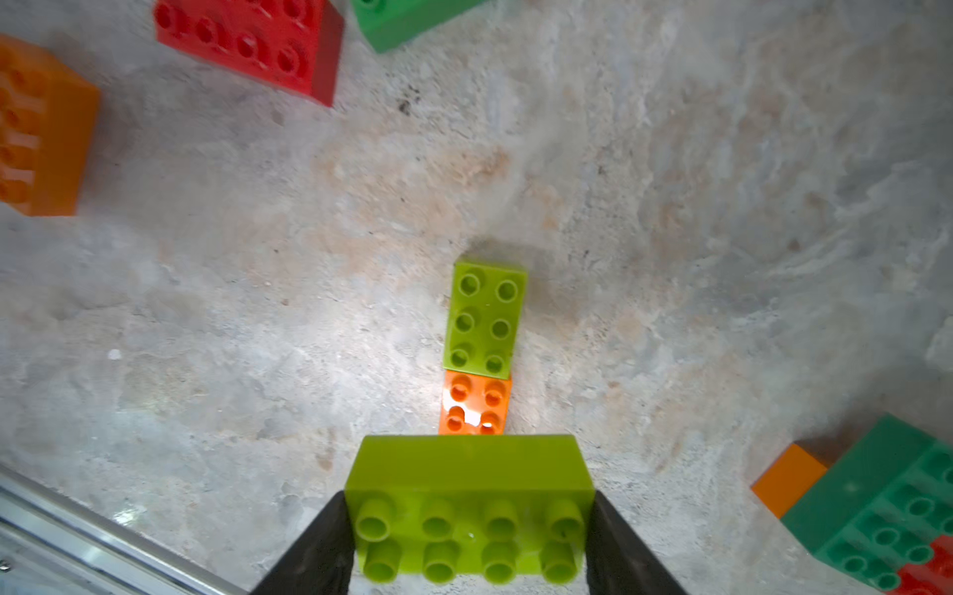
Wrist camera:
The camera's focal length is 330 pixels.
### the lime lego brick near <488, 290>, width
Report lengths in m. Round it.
0.03 m

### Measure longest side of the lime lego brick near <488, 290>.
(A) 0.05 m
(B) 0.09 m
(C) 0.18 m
A

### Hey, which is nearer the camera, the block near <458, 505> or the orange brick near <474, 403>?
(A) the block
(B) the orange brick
A

